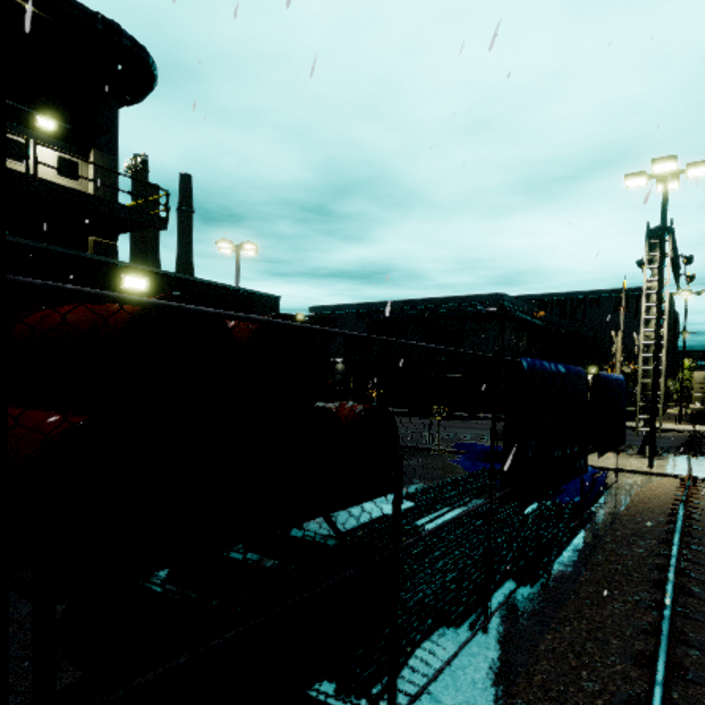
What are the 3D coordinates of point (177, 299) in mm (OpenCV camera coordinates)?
(-755, -214, 2280)

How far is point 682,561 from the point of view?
731cm

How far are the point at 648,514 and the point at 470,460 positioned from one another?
7.84 m

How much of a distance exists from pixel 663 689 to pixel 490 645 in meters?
1.79

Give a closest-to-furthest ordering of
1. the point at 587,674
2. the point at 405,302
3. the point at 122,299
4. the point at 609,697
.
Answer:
the point at 122,299 < the point at 609,697 < the point at 587,674 < the point at 405,302

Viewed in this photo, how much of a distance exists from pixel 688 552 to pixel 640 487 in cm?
665

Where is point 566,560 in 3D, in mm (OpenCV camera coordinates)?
(3515, 3433, 7809)

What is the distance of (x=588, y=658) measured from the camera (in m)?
4.68

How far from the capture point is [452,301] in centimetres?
4676

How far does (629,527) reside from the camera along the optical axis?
944cm

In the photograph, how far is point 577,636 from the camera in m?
5.18

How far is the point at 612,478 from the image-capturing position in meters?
14.3

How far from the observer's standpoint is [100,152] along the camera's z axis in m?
19.0

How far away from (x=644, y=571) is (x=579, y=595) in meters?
1.38

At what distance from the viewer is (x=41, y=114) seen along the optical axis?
1769 cm

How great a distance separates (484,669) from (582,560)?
3.98 m

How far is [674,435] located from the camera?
3073 centimetres

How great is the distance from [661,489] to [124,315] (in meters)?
15.1

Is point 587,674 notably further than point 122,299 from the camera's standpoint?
Yes

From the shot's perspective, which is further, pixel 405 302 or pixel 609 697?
pixel 405 302

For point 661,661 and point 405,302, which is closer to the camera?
point 661,661

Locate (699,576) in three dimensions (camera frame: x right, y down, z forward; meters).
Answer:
(4.98, 3.22, 6.70)

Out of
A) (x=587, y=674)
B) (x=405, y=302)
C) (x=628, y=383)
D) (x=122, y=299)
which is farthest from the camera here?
(x=628, y=383)
